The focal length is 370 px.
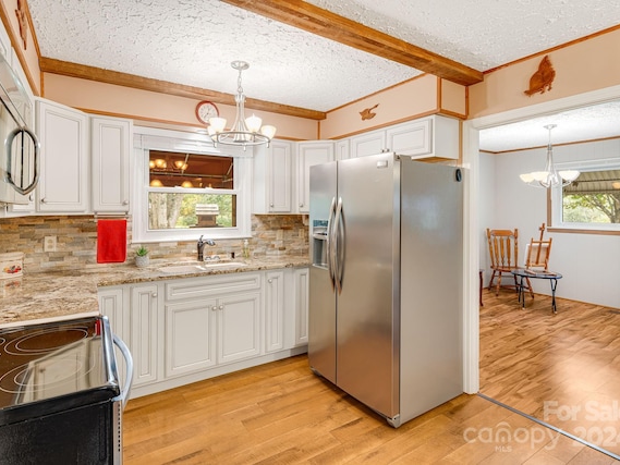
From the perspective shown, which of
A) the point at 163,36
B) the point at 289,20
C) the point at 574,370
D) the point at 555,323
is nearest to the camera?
the point at 289,20

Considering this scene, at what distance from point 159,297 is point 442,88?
8.27 ft

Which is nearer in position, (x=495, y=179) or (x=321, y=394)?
(x=321, y=394)

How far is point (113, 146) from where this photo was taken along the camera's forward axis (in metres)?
2.68

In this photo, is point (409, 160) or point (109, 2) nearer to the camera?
point (109, 2)

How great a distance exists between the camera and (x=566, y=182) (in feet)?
18.2

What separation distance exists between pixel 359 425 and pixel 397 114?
7.55ft

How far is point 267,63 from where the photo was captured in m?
2.57

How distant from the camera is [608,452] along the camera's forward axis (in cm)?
209

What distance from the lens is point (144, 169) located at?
319 centimetres

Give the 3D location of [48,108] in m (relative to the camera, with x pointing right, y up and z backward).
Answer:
(-1.60, 0.76, -2.26)

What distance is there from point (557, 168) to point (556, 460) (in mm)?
4748

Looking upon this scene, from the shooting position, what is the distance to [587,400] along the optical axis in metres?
2.67

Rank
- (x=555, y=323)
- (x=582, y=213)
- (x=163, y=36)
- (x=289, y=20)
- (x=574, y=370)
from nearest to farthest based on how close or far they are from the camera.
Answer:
(x=289, y=20), (x=163, y=36), (x=574, y=370), (x=555, y=323), (x=582, y=213)

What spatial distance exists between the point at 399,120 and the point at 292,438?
2.40 metres

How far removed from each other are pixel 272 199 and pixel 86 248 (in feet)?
5.27

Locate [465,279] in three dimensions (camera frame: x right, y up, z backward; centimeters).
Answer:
(116, -35, -276)

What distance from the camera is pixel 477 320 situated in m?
2.81

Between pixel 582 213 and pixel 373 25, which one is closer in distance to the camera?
pixel 373 25

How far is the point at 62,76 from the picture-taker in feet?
8.60

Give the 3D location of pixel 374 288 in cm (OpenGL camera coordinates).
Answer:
(42, -36, -241)

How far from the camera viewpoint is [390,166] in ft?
7.43

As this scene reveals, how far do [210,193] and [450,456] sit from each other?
9.21 feet
